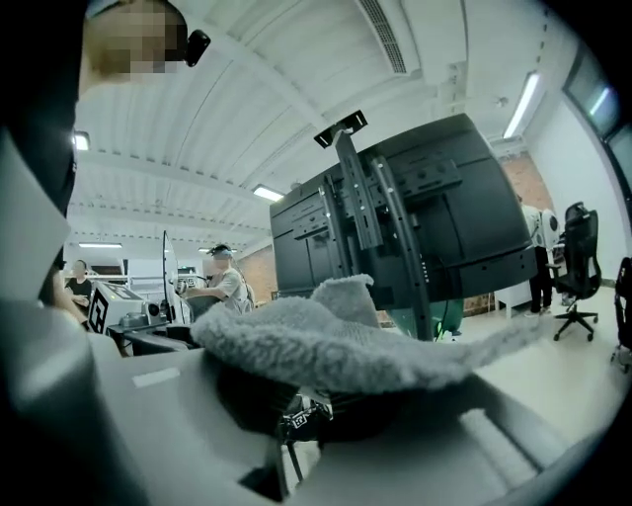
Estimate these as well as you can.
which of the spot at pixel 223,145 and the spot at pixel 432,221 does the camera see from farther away spot at pixel 223,145
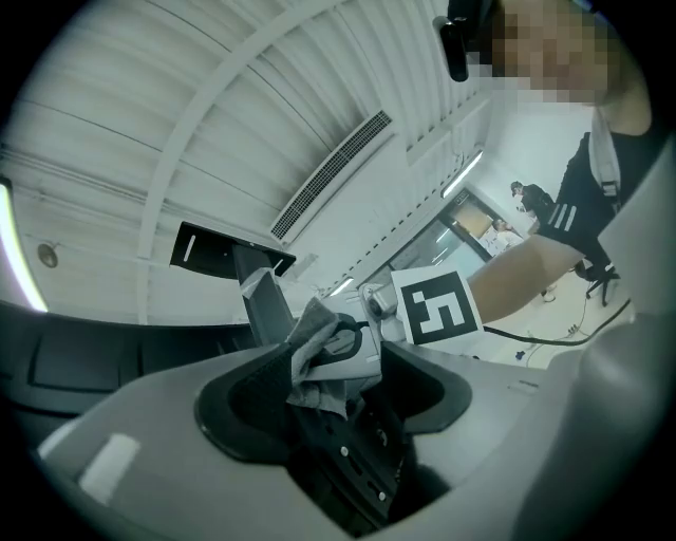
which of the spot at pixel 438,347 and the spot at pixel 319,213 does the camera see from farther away spot at pixel 319,213
